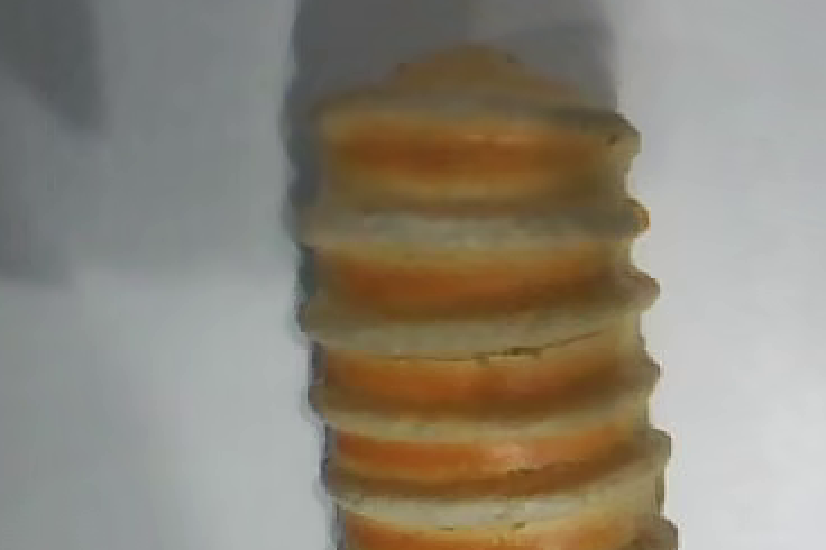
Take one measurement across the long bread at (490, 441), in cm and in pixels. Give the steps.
True size ~ 5.5 cm
Opposite edges: (323, 456), (656, 427)
Size in the image = sqrt((656 - 323)**2 + (456 - 427)**2) = 334 px
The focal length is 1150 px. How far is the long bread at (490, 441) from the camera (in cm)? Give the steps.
Distance from the camera = focal length * true size / size in the image = 1150 * 5.5 / 334 = 18.9 cm
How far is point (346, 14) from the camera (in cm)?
20.4
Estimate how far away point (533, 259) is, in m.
0.171
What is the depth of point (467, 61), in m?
0.196
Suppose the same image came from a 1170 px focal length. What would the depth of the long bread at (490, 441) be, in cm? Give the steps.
Distance from the camera = focal length * true size / size in the image = 1170 * 5.5 / 334 = 19.3 cm
